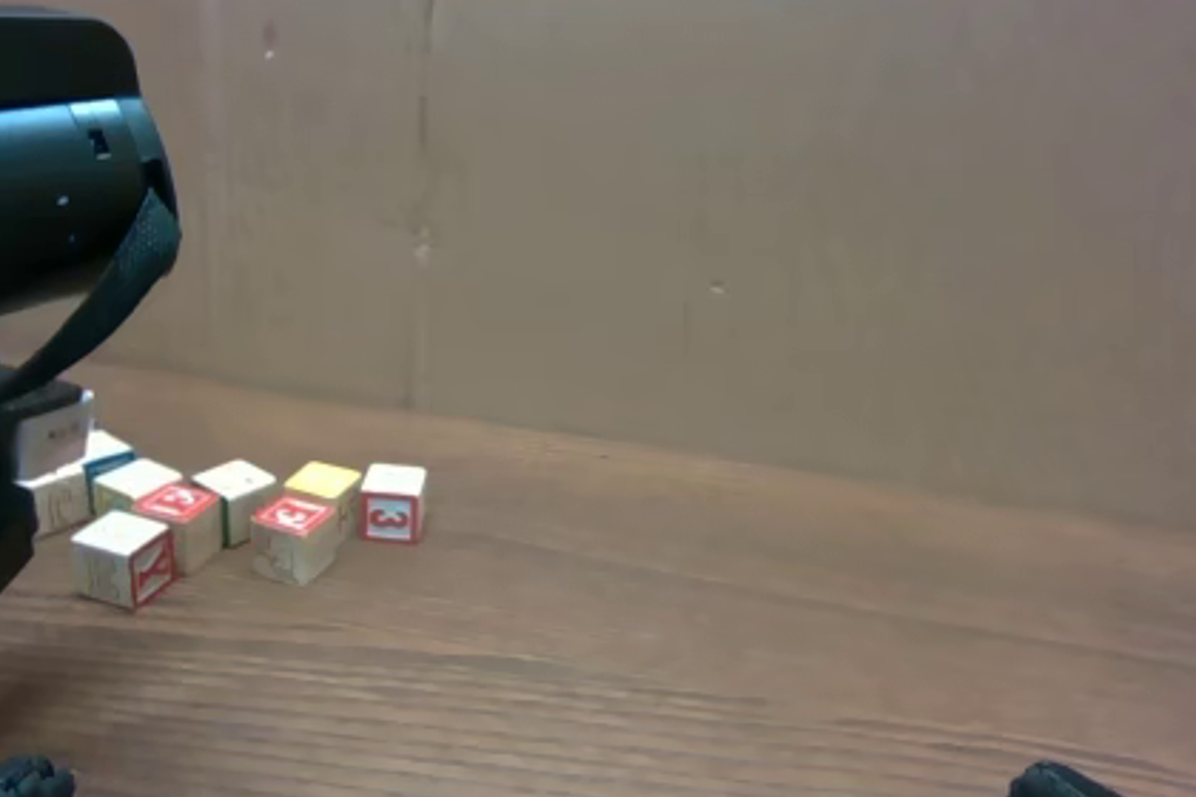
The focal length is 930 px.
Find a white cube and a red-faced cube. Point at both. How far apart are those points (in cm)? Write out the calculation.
White cube: at (123, 570), depth ≈ 39.7 cm
Red-faced cube: at (394, 482), depth ≈ 47.6 cm
Difference across the image ≈ 10.9 cm
Depth difference = 47.6 - 39.7 = 7.9 cm
Straight-line distance = √(difference across the image² + depth difference²) = √(10.9² + 7.9²) = 13.5 cm
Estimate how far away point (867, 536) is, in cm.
54.6
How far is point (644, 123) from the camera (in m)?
0.546
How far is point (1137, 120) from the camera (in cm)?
51.2
